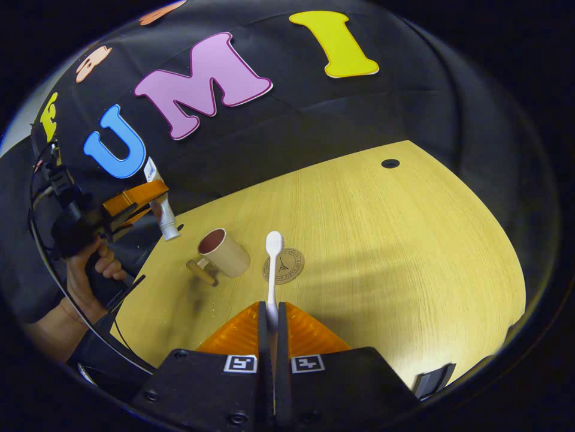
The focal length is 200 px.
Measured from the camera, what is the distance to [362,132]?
1.782 feet

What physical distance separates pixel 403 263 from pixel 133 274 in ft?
5.100

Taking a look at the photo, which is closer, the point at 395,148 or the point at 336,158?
the point at 395,148

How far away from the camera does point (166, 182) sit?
0.664 metres

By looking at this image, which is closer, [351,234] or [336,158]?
[351,234]

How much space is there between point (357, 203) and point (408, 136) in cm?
41.6

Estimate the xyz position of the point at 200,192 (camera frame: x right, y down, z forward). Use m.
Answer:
(-0.357, -0.112, 0.736)

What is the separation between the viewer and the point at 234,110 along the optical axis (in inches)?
18.70

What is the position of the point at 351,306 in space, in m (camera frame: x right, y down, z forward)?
(0.097, 0.146, 0.240)

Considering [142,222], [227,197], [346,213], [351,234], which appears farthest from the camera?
[142,222]

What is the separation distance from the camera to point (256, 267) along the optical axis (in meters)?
0.389

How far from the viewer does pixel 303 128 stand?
54.2 centimetres

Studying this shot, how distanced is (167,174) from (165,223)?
1.732 feet

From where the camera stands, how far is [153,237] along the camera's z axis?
951mm

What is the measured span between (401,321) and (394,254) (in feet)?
0.408

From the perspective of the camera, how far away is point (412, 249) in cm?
26.3

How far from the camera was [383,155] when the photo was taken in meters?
0.520

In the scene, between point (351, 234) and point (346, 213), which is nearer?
point (351, 234)

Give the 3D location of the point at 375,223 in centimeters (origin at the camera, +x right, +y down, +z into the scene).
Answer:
(17.0, 1.5, 34.4)

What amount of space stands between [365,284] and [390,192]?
0.810ft

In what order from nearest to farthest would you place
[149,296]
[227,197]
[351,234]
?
[351,234] < [149,296] < [227,197]

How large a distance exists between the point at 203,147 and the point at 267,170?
24.4cm

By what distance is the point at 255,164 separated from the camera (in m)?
0.644
